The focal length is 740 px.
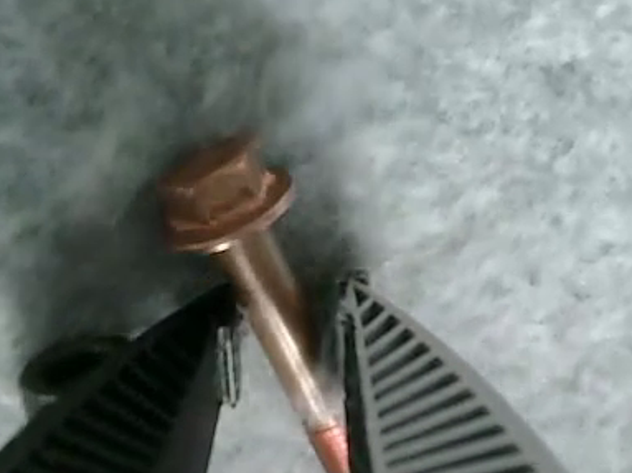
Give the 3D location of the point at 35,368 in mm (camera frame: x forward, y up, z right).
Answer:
(121, -22, -46)

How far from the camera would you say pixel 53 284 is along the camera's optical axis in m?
0.120

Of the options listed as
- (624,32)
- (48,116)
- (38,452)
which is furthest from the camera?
(624,32)

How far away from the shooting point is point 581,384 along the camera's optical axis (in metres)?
0.151

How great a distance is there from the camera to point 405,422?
3.80 inches

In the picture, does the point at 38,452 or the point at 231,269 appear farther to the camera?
the point at 231,269

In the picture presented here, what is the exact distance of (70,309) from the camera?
0.399 ft

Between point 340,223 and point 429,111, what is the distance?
25 millimetres

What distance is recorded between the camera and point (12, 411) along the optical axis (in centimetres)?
12.4

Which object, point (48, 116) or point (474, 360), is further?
point (474, 360)

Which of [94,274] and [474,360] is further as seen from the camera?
[474,360]

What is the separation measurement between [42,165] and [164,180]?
1.9 cm

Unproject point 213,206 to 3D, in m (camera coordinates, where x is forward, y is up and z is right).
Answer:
(0.116, 0.005, -0.016)

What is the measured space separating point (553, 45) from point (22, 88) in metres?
0.089

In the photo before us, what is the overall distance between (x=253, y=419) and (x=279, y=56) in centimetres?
6.5

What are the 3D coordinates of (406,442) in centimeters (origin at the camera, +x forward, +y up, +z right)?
(9.3, -2.5, 1.1)

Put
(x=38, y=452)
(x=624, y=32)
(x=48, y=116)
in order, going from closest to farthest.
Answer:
(x=38, y=452) < (x=48, y=116) < (x=624, y=32)

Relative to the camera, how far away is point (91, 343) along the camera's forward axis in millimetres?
122

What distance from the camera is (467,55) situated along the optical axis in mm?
127

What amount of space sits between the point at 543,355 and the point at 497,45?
5.9 cm

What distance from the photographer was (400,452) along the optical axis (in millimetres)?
91

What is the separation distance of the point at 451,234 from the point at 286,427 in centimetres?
4.7

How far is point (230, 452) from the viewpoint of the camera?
138mm
